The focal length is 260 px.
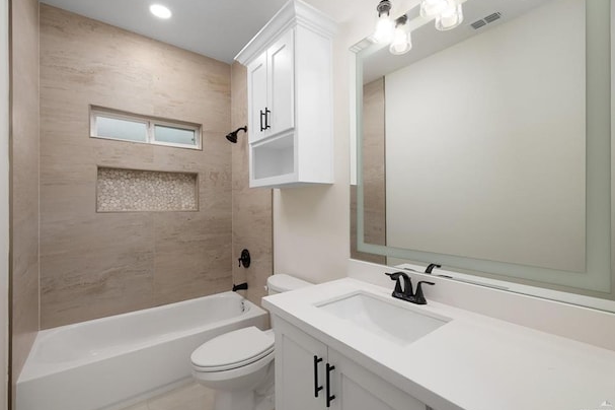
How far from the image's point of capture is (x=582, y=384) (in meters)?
0.57

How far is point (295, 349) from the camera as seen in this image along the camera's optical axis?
3.34 feet

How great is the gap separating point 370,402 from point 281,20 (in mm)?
1869

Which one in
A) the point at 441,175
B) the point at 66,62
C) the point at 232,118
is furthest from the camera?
the point at 232,118

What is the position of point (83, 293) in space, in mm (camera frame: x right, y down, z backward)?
(-1826, 726, -2120)

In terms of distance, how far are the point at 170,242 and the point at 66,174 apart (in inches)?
37.2

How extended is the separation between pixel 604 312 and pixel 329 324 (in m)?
0.82

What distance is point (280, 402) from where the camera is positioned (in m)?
1.11

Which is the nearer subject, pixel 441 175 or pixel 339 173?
pixel 441 175

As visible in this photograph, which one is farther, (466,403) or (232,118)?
(232,118)

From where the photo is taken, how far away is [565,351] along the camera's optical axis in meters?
0.71

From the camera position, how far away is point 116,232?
2261 millimetres

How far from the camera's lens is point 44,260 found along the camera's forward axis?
6.52 ft

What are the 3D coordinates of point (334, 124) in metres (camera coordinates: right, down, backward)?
(0.18, -0.52, -1.65)

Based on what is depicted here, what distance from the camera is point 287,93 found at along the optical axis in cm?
154

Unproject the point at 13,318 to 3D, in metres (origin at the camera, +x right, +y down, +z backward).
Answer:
(-1.55, 0.60, -1.38)

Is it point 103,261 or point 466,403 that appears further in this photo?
point 103,261

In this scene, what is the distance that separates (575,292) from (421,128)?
85 cm

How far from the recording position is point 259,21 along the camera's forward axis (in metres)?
2.16

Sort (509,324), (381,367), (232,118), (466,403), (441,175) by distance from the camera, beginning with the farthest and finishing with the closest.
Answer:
(232,118) → (441,175) → (509,324) → (381,367) → (466,403)

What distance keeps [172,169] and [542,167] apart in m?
2.69

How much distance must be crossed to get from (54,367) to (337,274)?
181cm

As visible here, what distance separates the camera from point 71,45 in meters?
2.10
